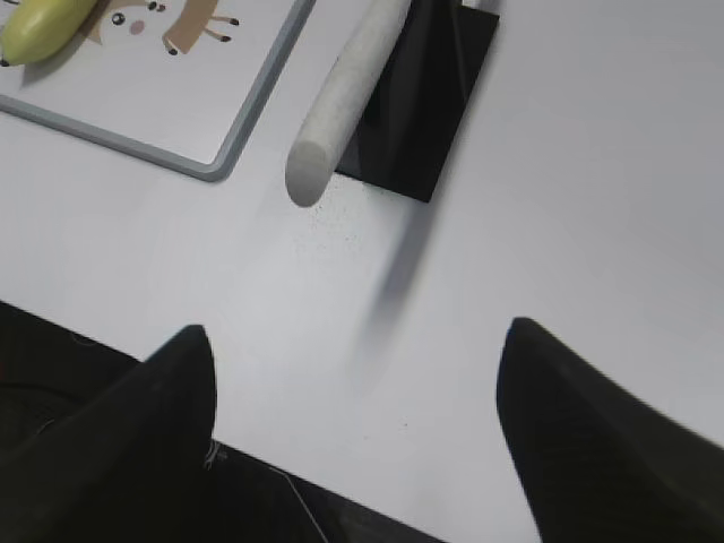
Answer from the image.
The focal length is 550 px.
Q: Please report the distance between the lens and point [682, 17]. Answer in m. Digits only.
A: 0.405
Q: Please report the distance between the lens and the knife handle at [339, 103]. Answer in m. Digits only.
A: 0.221
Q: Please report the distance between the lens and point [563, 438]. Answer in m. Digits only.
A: 0.090
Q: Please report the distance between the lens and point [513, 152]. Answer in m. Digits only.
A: 0.378
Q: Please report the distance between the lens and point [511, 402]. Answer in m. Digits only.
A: 0.113
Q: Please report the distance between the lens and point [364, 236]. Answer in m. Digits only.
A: 0.363
